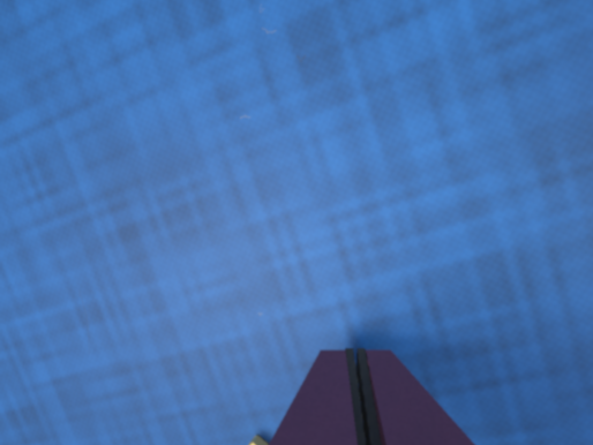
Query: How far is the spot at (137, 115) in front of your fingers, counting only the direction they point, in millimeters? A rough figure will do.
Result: That'd be 36 millimeters.
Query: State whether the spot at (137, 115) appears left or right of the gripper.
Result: I'd say left.
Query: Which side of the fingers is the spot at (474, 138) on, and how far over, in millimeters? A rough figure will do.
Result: Looks like 26 millimeters right.
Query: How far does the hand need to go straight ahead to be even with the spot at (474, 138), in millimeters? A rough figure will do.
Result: The spot at (474, 138): 16 millimeters.
